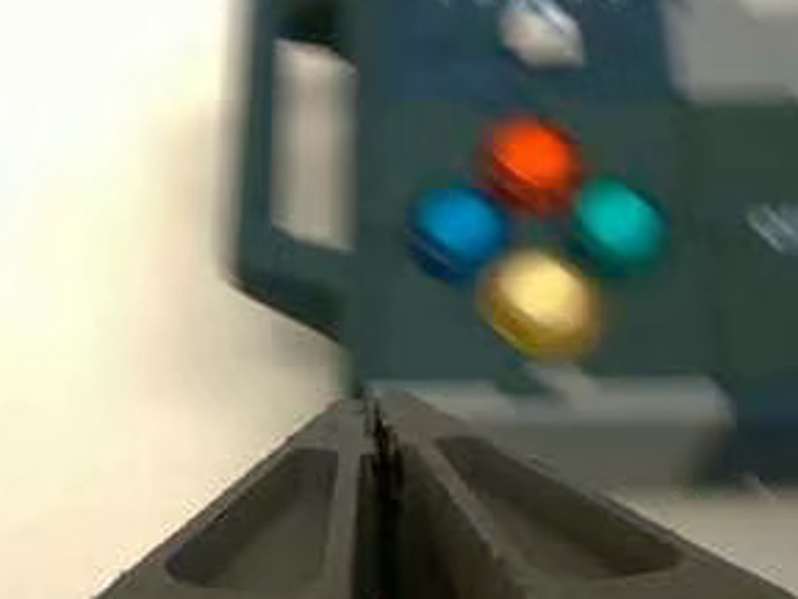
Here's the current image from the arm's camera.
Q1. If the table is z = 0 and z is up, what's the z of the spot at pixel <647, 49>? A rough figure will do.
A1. 86 mm

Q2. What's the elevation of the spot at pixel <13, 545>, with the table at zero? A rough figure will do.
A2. 0 mm

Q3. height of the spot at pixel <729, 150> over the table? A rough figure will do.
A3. 86 mm

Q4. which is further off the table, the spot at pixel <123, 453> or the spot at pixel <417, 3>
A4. The spot at pixel <417, 3>

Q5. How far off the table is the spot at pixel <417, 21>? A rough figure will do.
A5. 87 mm

